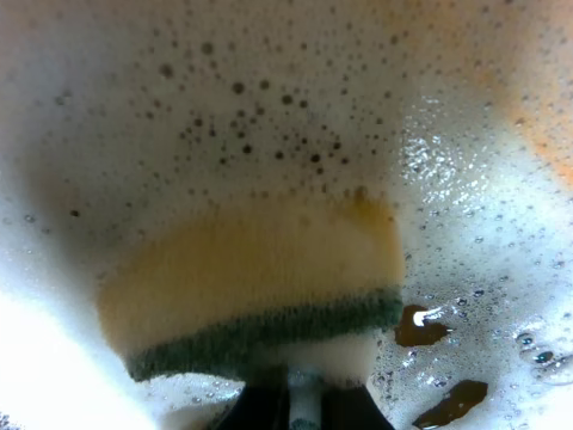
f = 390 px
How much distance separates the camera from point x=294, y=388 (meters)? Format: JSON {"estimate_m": 0.069}
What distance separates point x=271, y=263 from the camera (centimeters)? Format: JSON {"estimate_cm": 7.0}
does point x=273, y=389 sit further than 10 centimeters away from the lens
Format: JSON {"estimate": false}
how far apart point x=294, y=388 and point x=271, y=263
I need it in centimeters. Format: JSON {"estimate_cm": 2.3}
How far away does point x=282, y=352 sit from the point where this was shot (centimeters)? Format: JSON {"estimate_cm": 7.7}
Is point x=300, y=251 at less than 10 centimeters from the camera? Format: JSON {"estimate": true}
